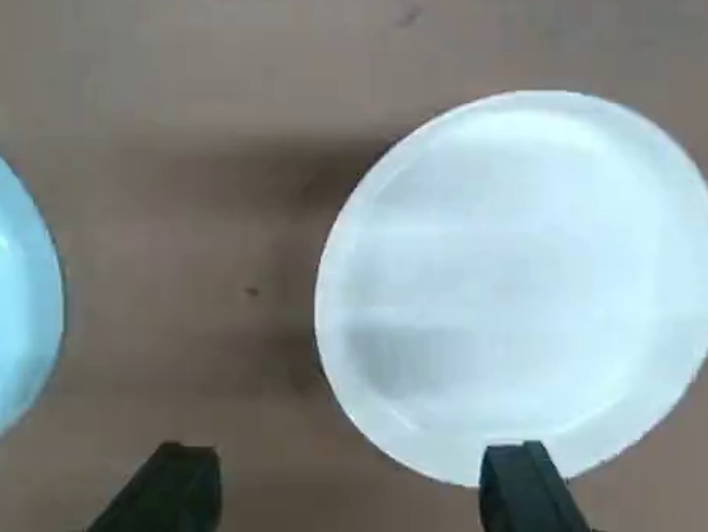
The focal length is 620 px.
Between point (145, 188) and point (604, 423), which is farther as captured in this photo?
point (604, 423)

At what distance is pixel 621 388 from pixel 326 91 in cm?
19.7

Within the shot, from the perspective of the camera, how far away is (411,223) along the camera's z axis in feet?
0.87

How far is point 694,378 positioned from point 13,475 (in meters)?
0.34

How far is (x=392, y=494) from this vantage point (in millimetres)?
311

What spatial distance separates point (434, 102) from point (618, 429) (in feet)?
0.59

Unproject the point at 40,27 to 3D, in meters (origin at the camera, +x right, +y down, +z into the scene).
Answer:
(-0.119, -0.091, 0.240)

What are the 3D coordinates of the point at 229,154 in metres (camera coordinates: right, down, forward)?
(-0.051, -0.046, 0.258)

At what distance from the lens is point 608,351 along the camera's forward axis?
0.29 m

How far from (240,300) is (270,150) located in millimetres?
68

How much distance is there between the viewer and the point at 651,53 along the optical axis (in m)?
0.26

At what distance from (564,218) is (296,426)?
0.16 meters

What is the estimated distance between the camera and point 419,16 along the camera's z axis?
247 millimetres

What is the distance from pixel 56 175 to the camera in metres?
0.26

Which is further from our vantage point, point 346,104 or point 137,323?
point 137,323

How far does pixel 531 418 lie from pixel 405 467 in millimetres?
67

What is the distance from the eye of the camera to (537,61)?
25.4cm

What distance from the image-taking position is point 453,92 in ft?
0.84

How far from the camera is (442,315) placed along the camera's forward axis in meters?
0.28

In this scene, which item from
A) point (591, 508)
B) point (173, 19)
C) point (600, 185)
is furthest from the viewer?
point (591, 508)

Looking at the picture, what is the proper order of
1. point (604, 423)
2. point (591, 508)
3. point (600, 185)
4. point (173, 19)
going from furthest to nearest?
1. point (591, 508)
2. point (604, 423)
3. point (600, 185)
4. point (173, 19)

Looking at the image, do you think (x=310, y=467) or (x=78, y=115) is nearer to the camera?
(x=78, y=115)

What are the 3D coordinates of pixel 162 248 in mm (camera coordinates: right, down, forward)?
(-81, -7, 267)
